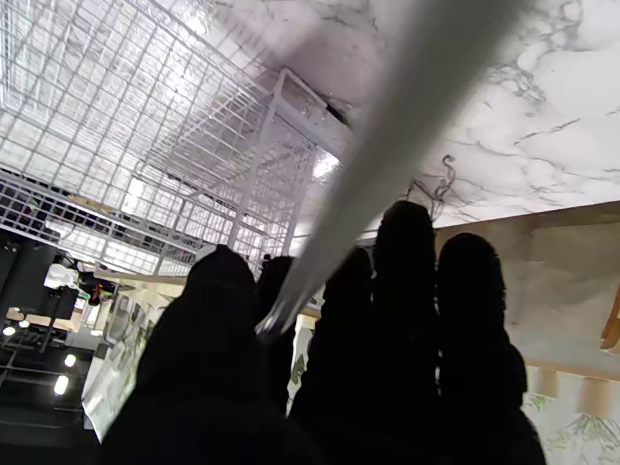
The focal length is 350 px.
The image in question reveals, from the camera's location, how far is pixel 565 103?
25.3cm

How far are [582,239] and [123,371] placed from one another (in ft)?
8.328

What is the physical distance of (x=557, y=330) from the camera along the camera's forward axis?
1.718 ft

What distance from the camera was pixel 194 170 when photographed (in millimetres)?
514

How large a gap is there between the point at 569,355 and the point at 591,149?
353mm

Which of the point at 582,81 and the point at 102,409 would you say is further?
the point at 102,409

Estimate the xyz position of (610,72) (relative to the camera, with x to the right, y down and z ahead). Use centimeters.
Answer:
(18.9, -10.0, 22.1)

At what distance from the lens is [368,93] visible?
0.292 m

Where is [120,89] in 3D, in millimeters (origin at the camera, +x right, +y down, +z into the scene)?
(-196, -147, 371)

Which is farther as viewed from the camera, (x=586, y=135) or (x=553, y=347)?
(x=553, y=347)

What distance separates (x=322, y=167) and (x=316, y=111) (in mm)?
103

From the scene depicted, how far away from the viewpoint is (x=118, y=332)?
2755mm

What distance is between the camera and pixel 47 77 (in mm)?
372

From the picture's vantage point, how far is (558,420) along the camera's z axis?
467mm

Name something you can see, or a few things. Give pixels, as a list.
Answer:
- cable (373, 168)

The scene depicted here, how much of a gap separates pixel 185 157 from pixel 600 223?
0.653 meters

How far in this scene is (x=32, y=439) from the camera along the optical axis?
491.9cm

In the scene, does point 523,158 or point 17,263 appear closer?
point 523,158
